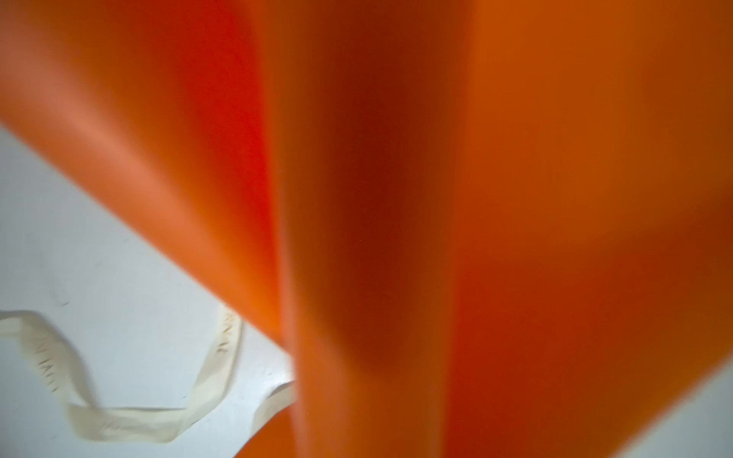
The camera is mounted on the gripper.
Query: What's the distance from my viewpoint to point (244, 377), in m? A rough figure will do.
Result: 0.23 metres.
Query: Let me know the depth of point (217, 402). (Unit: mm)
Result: 230 millimetres.
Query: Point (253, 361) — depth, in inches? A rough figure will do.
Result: 9 inches.
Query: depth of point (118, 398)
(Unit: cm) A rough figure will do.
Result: 25 centimetres.
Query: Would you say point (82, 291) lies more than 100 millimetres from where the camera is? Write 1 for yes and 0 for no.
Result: 1
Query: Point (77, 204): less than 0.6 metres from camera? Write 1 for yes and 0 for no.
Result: 1
